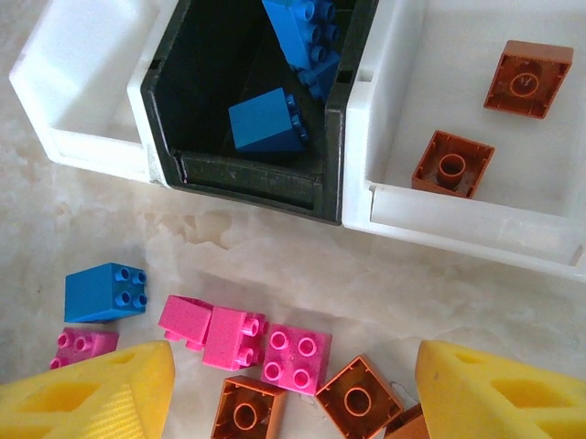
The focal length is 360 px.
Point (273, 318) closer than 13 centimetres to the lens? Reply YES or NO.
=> NO
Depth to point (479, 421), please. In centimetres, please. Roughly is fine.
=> About 6 centimetres
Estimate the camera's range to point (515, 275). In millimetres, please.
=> About 189 millimetres
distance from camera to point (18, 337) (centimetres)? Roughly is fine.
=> About 28 centimetres
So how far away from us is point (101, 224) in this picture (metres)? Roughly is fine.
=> About 0.29 metres
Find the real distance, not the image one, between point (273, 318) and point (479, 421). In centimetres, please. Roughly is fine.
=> About 17 centimetres
